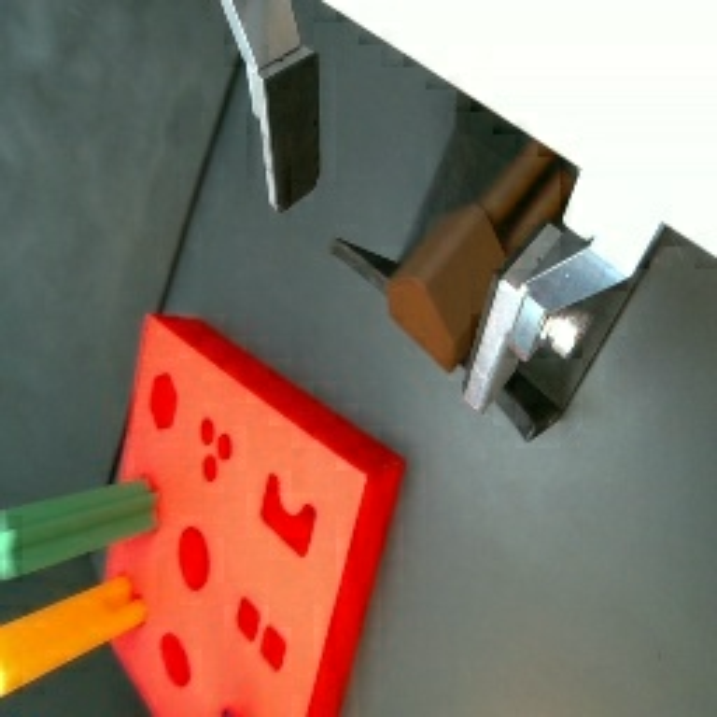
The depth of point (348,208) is 12.3 inches.
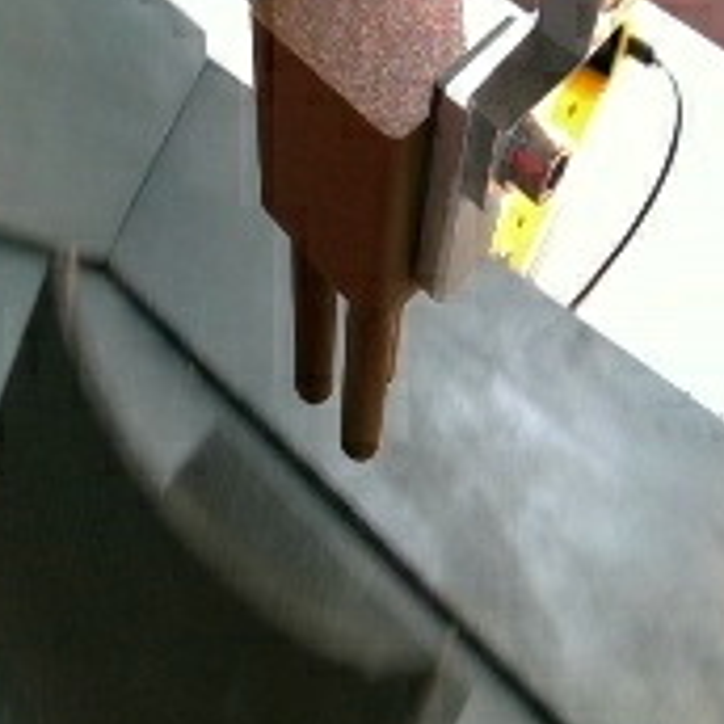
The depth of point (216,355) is 16.4 inches.
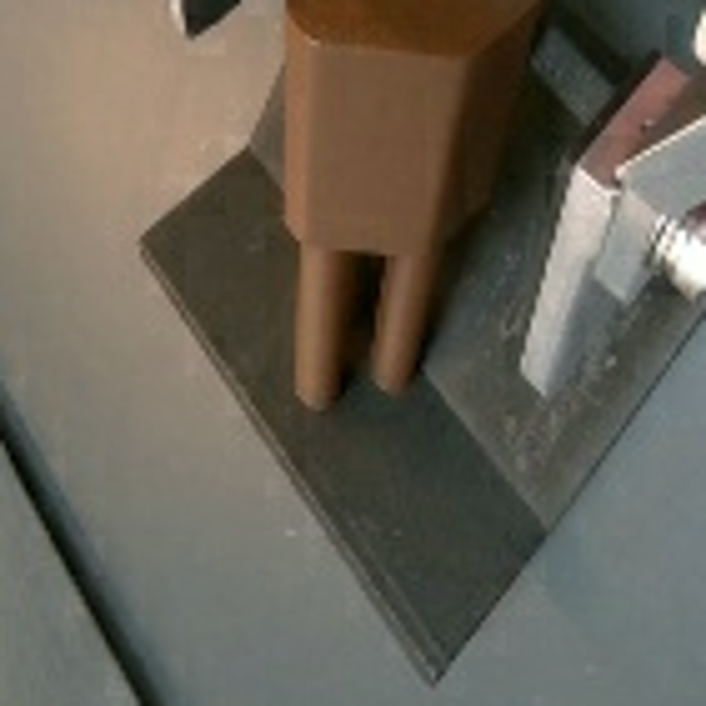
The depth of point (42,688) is 11.2 inches.
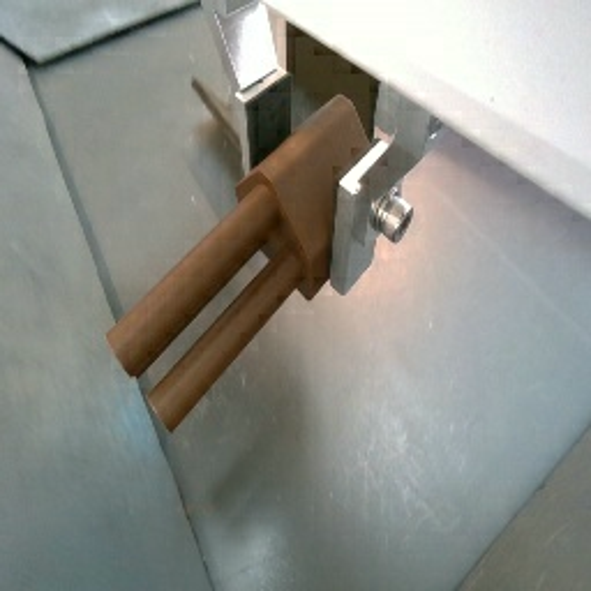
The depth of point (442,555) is 7.1 inches.
